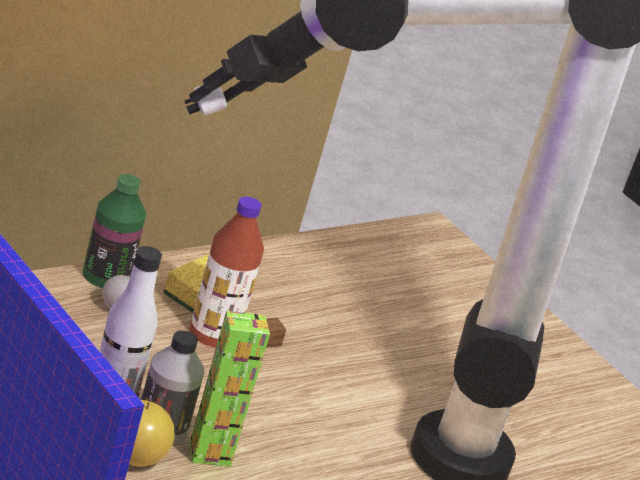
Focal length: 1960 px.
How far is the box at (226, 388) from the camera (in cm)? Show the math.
Physical span ≈ 5.7 cm
Endpoints: (206, 382), (251, 395)
Span in the image = √((251 − 206)² + (395 − 382)²) = 47 px
Depth = focal length × physical span / span in the image = 1960 × 5.7 / 47 = 237.7 cm
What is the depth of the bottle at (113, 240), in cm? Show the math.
Physical span ≈ 16.0 cm
Endpoints: (102, 287), (130, 175)
Span in the image = √((130 − 102)² + (287 − 175)²) = 115 px
Depth = focal length × physical span / span in the image = 1960 × 16.0 / 115 = 272.7 cm
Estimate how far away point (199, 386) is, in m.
2.357
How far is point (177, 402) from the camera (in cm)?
234.6
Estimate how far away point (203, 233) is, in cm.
324.7
